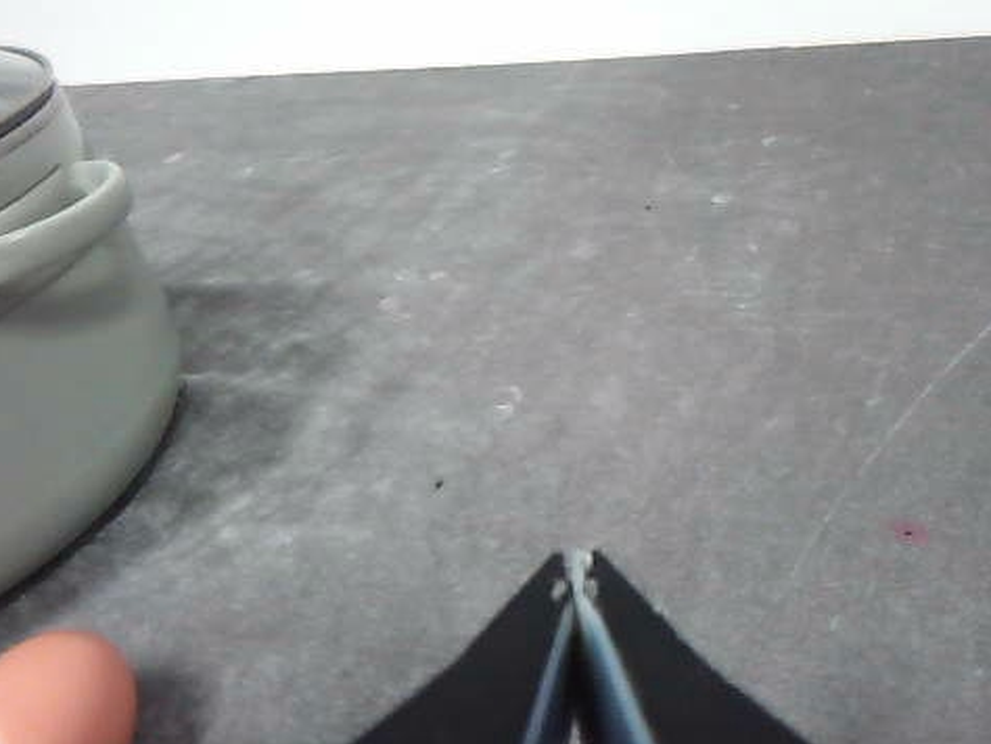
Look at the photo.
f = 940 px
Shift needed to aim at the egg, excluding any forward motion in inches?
5.0 inches to the left, 3.3 inches down
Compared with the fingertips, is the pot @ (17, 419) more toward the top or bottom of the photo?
top
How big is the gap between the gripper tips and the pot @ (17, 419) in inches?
8.8 inches
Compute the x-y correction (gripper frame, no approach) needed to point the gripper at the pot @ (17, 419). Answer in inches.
6.5 inches to the left, 1.4 inches down
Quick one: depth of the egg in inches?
8.8 inches
